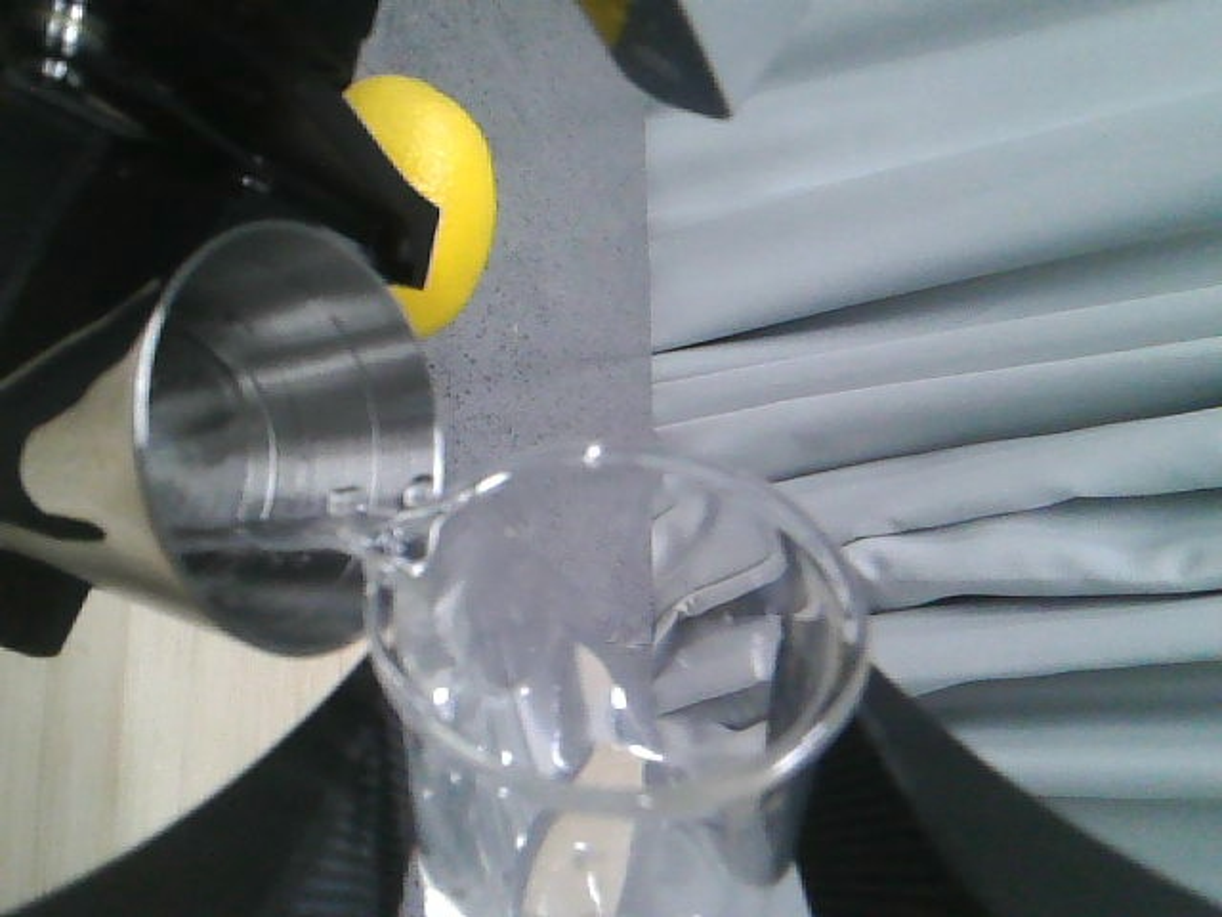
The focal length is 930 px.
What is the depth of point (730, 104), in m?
0.13
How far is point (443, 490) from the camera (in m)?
0.12
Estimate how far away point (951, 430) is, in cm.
57.1
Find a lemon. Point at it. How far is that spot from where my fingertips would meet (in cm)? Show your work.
Where the fingertips would meet: at (623, 692), depth ~ 11.7 cm
Lemon: at (422, 128), depth ~ 27.2 cm
Forward = object depth - fingertip depth = 27.2 - 11.7 = 15.5 cm
Right of the fingertips ~ -5.7 cm
Down from the fingertips ~ -12.1 cm
Straight-line distance = sqrt(forward**2 + right**2 + down**2) = sqrt(15.5**2 + (-5.7)**2 + (-12.1)**2) = 20.5 cm
